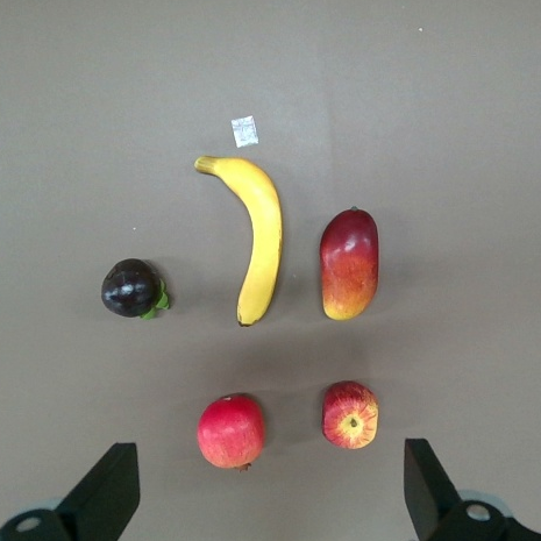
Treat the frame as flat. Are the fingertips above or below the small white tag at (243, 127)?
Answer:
In the frame, the fingertips are below the small white tag at (243, 127).
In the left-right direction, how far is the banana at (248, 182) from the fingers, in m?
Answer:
Looks like 0.047 m to the left.
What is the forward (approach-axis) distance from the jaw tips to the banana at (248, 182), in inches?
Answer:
Close to 12.6 in.
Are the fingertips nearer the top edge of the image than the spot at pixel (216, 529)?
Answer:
Yes.
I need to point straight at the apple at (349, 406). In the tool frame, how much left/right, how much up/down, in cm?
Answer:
The in-plane displacement from the gripper axis to the apple at (349, 406) amounts to 6.1 cm to the right and 10.3 cm down.
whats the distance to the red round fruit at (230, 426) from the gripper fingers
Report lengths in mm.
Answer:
The red round fruit at (230, 426) is 346 mm away.
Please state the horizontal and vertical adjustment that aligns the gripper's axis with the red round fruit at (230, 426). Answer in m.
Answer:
In the gripper's own frame, pointing the fingers straight at the red round fruit at (230, 426) calls for a shift of 0.068 m to the left and 0.124 m down.
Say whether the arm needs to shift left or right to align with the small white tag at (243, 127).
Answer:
Left, no doubt.
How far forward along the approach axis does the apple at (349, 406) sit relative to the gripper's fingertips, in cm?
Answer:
That'd be 32.0 cm.
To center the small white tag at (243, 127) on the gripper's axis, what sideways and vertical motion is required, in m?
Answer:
Aligning the claw with the small white tag at (243, 127) in the end effector's frame takes 0.054 m to the left and 0.199 m up.
